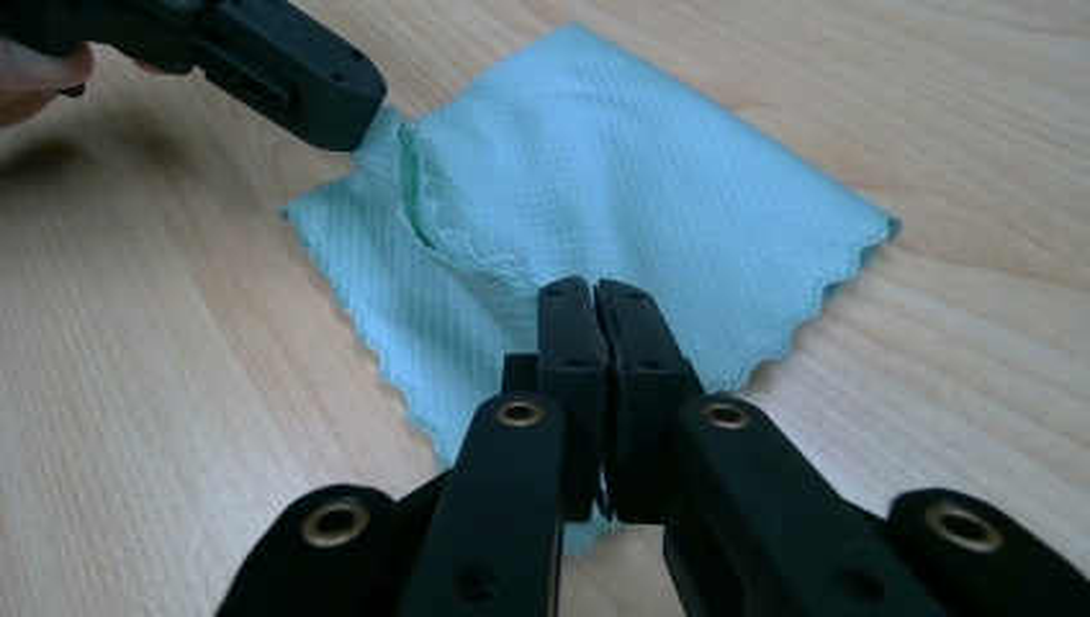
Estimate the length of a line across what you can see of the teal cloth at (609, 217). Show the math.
True size ≈ 12.1 cm
Opposite edges: (381, 357), (754, 129)
Size in the image = √((754 - 381)² + (357 - 129)²) = 437 px
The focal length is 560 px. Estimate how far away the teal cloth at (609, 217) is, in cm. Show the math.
Depth = focal length · true size / size in the image = 560 · 12.1 / 437 = 15.5 cm
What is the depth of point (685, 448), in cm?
6.7
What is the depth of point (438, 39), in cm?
22.1
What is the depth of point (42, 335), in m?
0.161
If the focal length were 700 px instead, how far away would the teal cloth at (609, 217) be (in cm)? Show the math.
Depth = focal length · true size / size in the image = 700 · 12.1 / 437 = 19.4 cm
